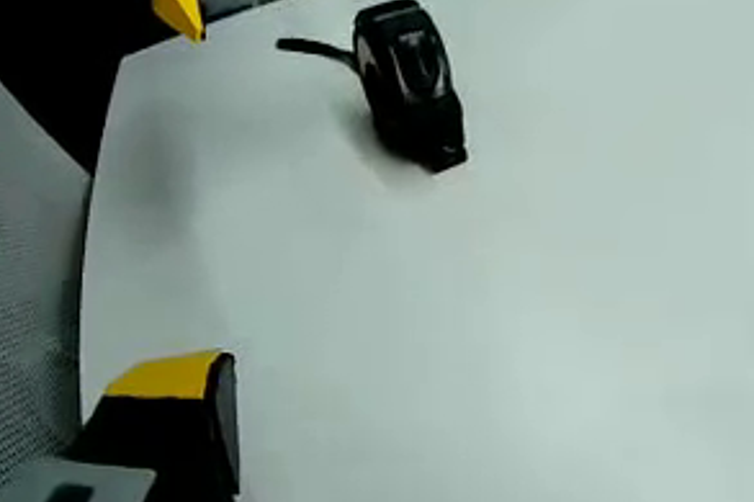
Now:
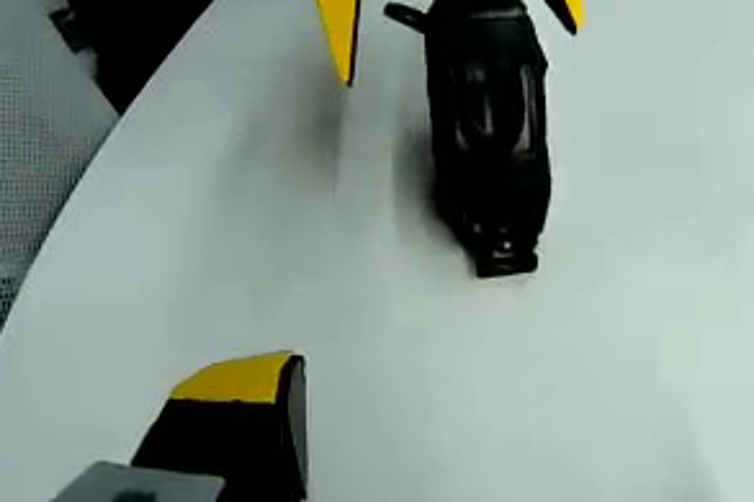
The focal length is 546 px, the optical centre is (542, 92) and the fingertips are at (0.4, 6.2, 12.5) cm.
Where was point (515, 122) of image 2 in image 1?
[435, 71]
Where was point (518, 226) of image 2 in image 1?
[449, 136]
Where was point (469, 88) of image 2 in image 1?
[411, 51]
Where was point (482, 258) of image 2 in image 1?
[433, 161]
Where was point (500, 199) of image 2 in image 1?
[431, 123]
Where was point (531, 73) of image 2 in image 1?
[436, 40]
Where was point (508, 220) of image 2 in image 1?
[442, 133]
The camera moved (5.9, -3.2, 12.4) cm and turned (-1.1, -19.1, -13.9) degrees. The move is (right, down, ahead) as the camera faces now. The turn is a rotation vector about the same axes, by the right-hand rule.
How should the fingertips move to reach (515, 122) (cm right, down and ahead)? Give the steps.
Match in image 1: (435, 71)
Lens distortion: small
Corrected for the turn = (435, 71) rotated by (1.1, 19.1, 13.9) degrees = (627, 58)
Shift in x = 627 − 515 = 112 px
Pixels from centre = 627 − 542 = 85 px
Depth = (focal length × move right − pixels from centre × move ahead) ÷ shift = (546 × 5.9 − 85 × 12.4) ÷ 112 = (3221.4 − 1054) ÷ 112 = 2167.4 ÷ 112 = 19.4 cm
Right of the camera = (x − centre x) × depth ÷ focal length = (515 − 542) × 19.4 ÷ 546 = -1.0 cm
Down from the camera = (y − centre y) × depth ÷ focal length = (122 − 92) × 19.4 ÷ 546 = 1.1 cm
Offset = (right, down, depth) − fingertips = (-1.0, 1.1, 19.4) − (0.4, 6.2, 12.5) = (-1.4, -5.1, 6.9) cm
Would closing now pinch that exact spot? no
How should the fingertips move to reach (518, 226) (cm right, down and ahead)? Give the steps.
Match in image 1: (449, 136)
Lens distortion: small
Corrected for the turn = (449, 136) rotated by (1.1, 19.1, 13.9) degrees = (624, 124)
Shift in x = 624 − 518 = 106 px
Pixels from centre = 624 − 542 = 82 px
Depth = (focal length × move right − pixels from centre × move ahead) ÷ shift = (546 × 5.9 − 82 × 12.4) ÷ 106 = (3221.4 − 1016.8) ÷ 106 = 2204.6 ÷ 106 = 20.8 cm
Right of the camera = (x − centre x) × depth ÷ focal length = (518 − 542) × 20.8 ÷ 546 = -0.9 cm
Down from the camera = (y − centre y) × depth ÷ focal length = (226 − 92) × 20.8 ÷ 546 = 5.1 cm
Offset = (right, down, depth) − fingertips = (-0.9, 5.1, 20.8) − (0.4, 6.2, 12.5) = (-1.3, -1.1, 8.3) cm
Would closing now pinch that exact spot? no
